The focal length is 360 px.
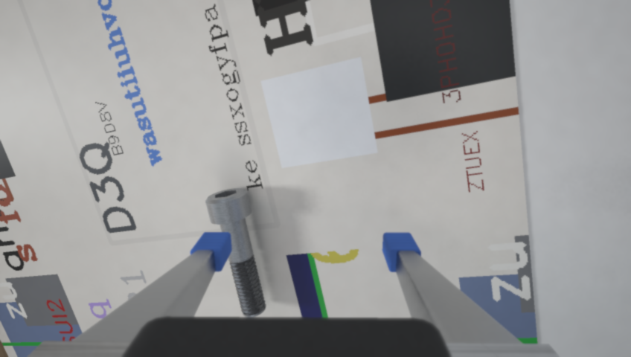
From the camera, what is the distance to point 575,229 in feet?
0.61

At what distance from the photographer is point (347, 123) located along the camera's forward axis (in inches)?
7.78

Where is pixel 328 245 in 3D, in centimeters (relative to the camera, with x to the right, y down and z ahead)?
(0.8, 4.1, 22.1)

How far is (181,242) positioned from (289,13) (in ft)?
0.54

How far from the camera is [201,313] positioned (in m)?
0.26

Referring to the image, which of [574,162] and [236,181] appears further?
[236,181]

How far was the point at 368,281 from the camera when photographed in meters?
0.22

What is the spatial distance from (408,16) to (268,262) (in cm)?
16.5

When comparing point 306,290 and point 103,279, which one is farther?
point 103,279

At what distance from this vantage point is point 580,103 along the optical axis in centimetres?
16.9

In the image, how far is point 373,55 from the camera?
0.18 m

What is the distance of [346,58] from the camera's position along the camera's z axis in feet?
0.62

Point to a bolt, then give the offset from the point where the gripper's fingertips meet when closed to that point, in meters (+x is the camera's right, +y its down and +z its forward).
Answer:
(242,251), offset (-0.040, 0.019, 0.076)

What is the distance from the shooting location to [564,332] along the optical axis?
0.20 meters

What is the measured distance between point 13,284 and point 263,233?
9.52 inches

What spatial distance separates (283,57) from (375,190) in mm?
89

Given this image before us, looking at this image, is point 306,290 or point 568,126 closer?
point 568,126

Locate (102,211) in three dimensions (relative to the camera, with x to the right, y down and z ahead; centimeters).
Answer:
(-15.3, 2.4, 25.9)
